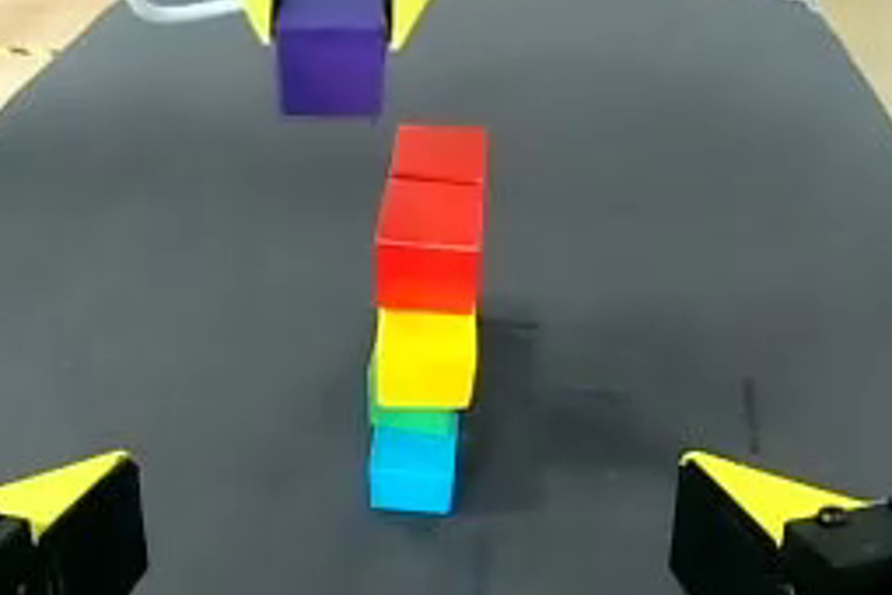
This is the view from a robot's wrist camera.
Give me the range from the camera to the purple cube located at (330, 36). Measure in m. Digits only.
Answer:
0.20
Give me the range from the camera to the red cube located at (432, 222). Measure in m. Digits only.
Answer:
0.22
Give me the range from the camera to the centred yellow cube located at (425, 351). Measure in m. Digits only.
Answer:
0.23
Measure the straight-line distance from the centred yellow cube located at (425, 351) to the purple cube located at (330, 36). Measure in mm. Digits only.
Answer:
99
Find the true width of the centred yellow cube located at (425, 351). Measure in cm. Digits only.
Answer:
3
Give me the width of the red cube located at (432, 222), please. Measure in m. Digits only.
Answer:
0.03
